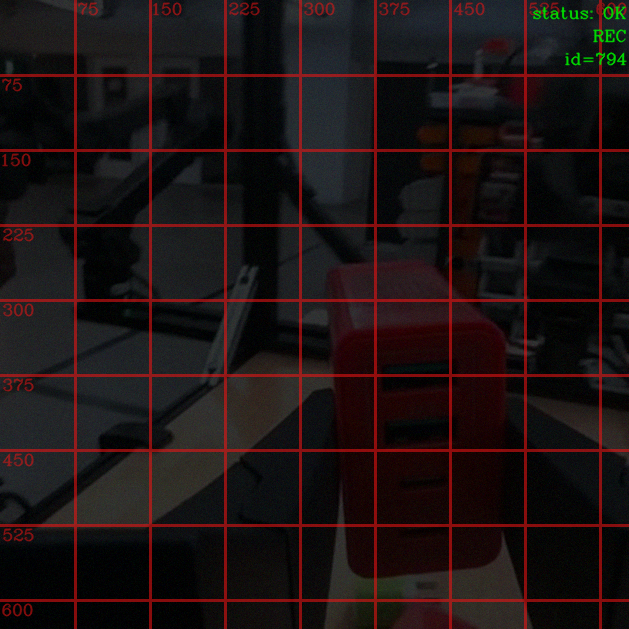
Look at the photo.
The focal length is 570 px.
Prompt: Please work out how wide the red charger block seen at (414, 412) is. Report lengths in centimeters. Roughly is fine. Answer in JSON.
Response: {"result_cm": 3}

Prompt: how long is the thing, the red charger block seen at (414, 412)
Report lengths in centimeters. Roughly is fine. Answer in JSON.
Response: {"result_cm": 6}

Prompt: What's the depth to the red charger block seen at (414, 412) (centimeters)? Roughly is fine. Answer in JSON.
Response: {"result_cm": 9}

